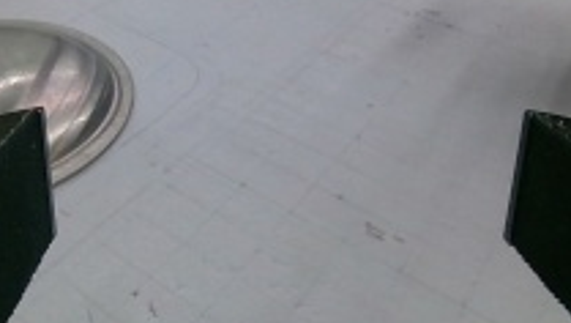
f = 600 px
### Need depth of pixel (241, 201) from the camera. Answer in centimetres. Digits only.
24.7

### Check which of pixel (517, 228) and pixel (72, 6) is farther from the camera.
pixel (72, 6)

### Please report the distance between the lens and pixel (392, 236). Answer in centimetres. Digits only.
24.4

